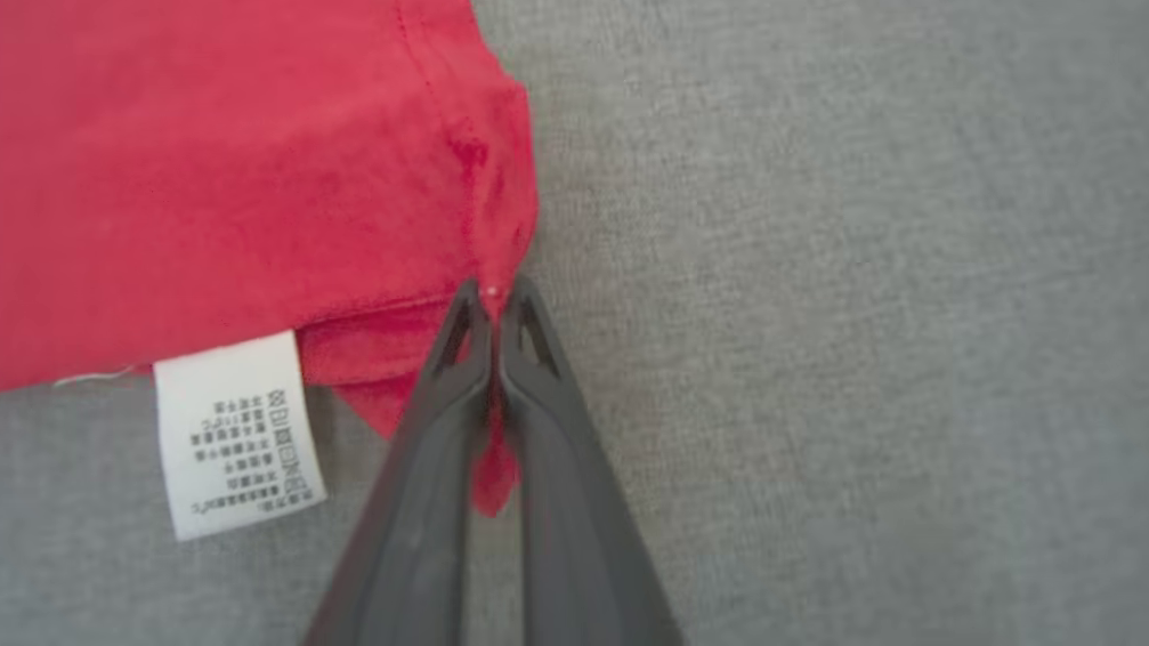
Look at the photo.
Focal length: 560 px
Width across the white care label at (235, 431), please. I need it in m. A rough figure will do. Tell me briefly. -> The white care label at (235, 431) is roughly 0.03 meters across.
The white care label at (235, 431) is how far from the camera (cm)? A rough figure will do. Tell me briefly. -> Looking through the camera, the white care label at (235, 431) is about 10 centimeters away.
